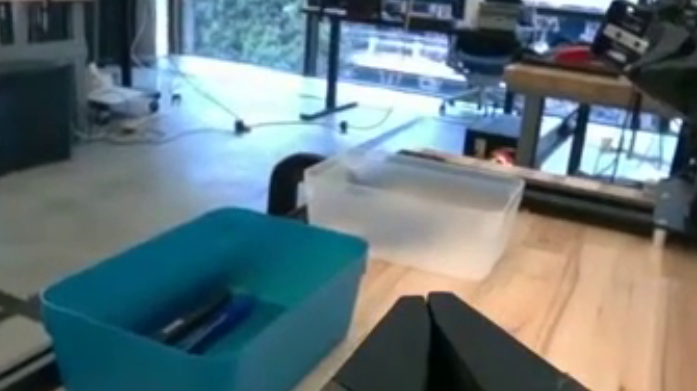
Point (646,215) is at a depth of 730 mm.
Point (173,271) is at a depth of 464 mm.
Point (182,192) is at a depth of 2991 mm.
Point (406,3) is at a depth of 4308 mm.
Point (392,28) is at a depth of 4147 mm.
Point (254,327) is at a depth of 470 mm.
